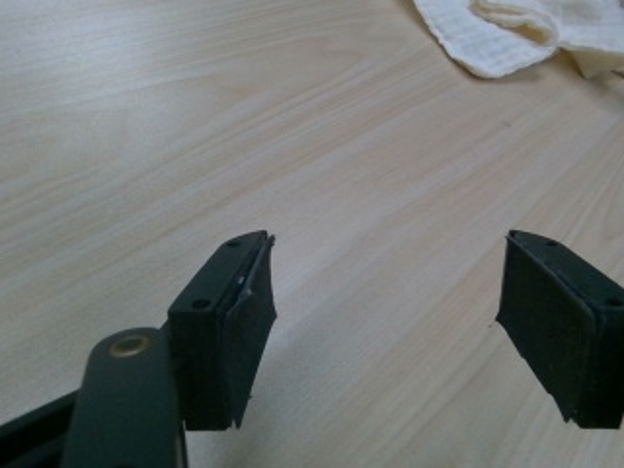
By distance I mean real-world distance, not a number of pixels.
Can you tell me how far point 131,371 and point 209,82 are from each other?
0.172 m

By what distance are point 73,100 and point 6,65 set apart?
0.033m

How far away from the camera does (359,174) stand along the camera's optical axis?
0.634 feet

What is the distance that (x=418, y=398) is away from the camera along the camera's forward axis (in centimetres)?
14.1

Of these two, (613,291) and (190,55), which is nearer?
(613,291)

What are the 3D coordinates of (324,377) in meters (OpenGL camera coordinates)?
(0.004, -0.047, -0.140)

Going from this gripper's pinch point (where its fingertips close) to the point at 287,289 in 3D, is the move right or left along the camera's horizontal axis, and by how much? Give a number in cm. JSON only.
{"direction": "left", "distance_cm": 2.8}

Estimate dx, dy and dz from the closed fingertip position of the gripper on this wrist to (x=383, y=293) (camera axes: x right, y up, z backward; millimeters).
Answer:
(8, -15, -49)

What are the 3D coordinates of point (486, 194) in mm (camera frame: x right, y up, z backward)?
(86, 20, -202)

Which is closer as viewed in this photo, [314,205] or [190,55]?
[314,205]

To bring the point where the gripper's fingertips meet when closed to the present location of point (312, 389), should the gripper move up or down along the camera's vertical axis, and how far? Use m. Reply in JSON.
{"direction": "down", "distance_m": 0.043}

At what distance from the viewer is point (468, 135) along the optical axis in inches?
8.82

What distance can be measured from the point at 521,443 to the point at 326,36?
228 mm

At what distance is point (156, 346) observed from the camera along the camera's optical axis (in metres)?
0.070

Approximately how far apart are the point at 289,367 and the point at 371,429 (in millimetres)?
33

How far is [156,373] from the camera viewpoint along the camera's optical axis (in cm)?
6.4

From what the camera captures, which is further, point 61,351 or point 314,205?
point 314,205

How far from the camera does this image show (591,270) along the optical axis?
75mm

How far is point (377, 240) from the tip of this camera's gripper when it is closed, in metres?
0.063

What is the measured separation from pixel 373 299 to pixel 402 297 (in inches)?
0.47

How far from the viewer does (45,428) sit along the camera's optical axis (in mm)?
63

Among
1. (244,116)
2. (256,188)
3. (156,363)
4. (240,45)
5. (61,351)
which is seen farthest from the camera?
(240,45)

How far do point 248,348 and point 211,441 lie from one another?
0.059 meters

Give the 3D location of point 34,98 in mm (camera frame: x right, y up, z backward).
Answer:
(-114, 56, -183)

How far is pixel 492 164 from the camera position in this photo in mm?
215

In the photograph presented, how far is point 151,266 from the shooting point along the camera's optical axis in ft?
0.498

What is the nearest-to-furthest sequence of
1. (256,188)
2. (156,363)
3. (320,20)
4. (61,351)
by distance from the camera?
(156,363) → (61,351) → (256,188) → (320,20)
